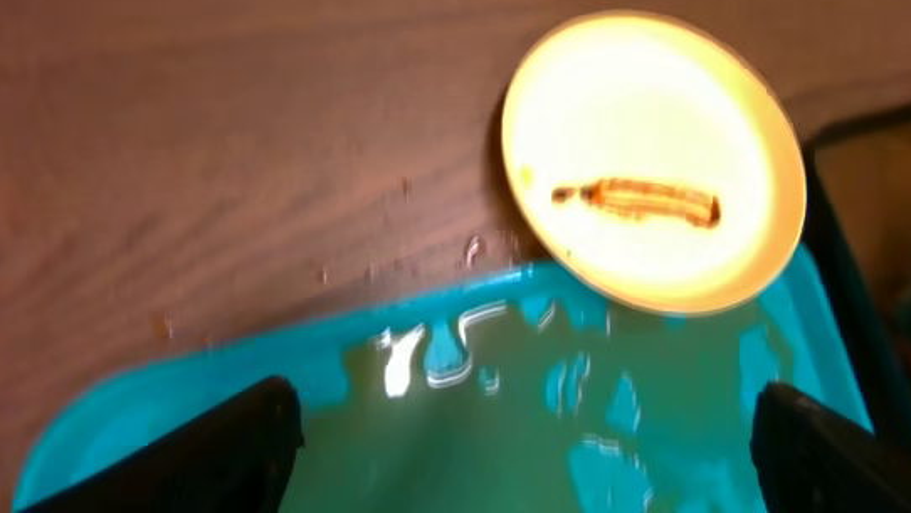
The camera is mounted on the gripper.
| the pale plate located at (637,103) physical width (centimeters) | 18.8 |
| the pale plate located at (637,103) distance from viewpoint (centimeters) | 34.1 |
